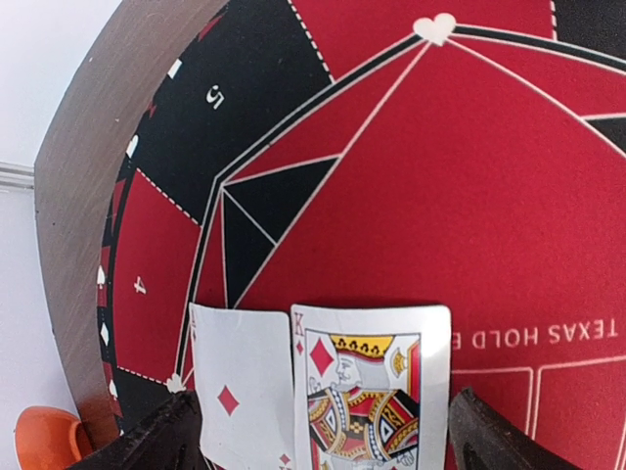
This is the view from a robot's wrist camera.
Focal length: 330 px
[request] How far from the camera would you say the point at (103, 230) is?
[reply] approx. 8.1 inches
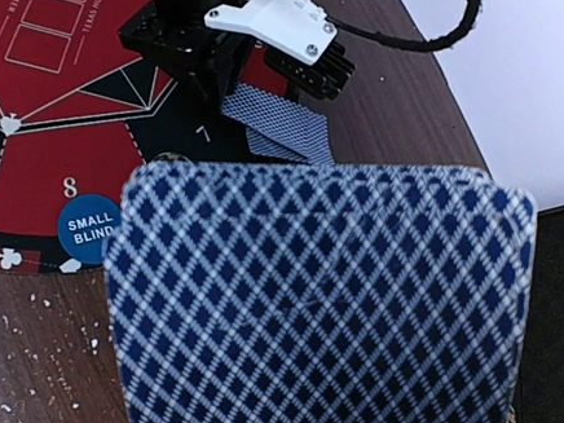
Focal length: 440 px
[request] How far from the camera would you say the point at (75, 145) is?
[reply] approx. 11.3 inches
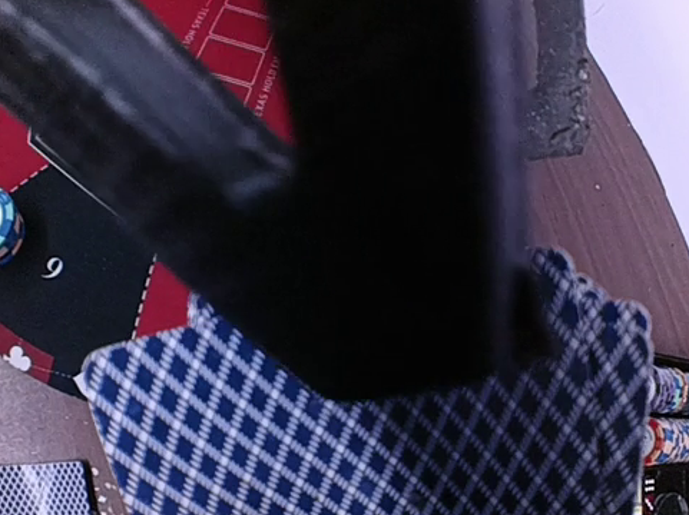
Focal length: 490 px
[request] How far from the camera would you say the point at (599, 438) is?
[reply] approx. 1.9 inches
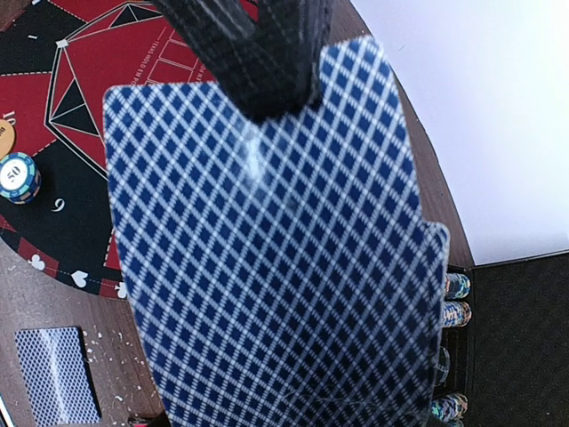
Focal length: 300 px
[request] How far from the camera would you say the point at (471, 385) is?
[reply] approx. 14.0 inches
